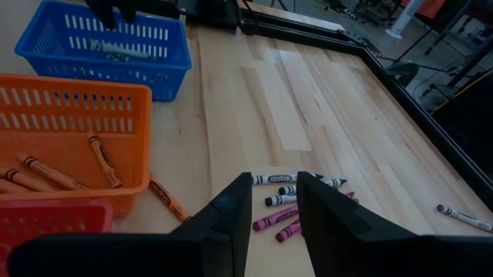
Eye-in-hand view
end effector lateral offset to the orange crayon near column 168, row 200 (centimetres): left by 8.1
gripper move to the purple crayon near column 293, row 228 (L/R, U/D, F/B) (centimetres): right by 3.1 / down by 10.4 / forward by 9.4
left or right from the fingertips to the orange basket near column 54, row 108: left
